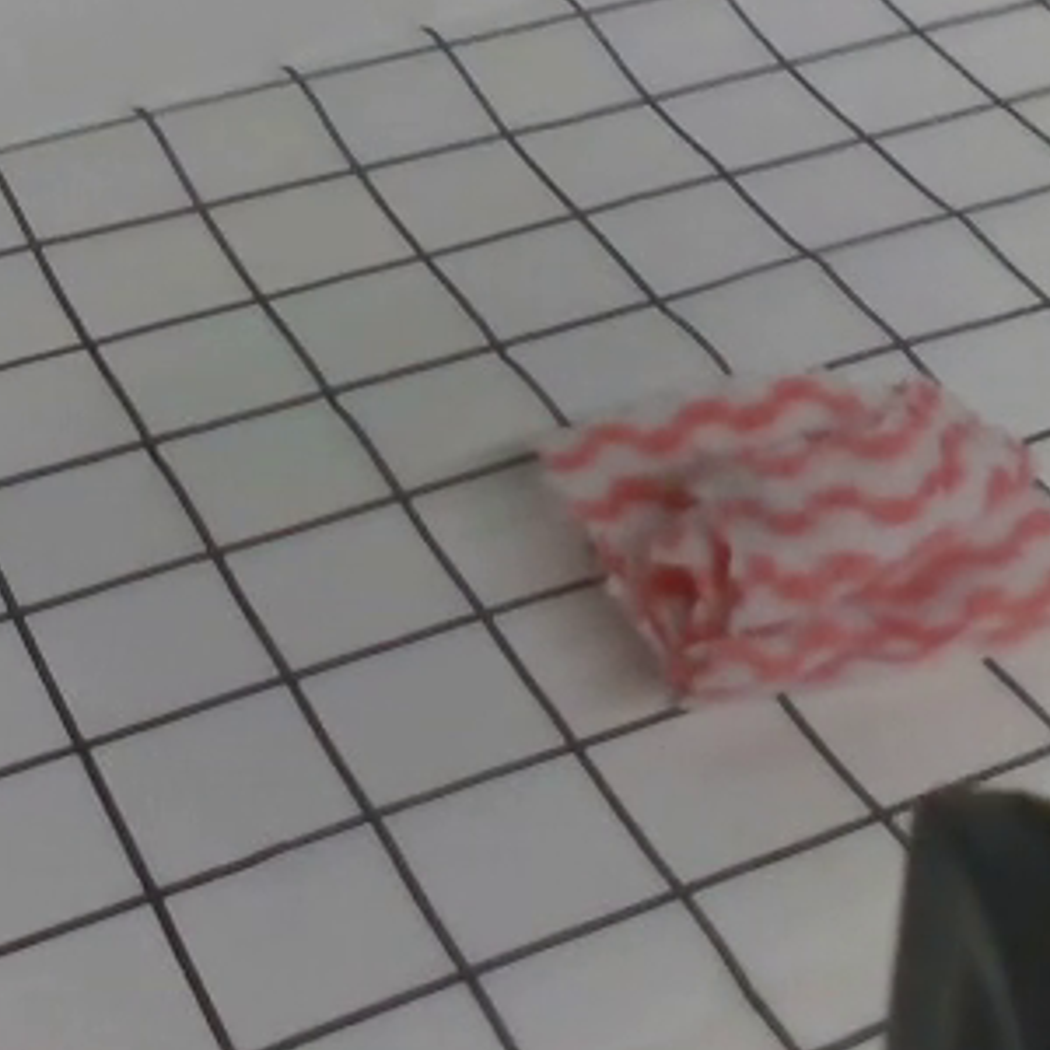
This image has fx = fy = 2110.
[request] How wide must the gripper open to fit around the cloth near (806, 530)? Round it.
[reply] approximately 11 cm
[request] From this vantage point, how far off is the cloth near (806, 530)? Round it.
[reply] approximately 49 cm
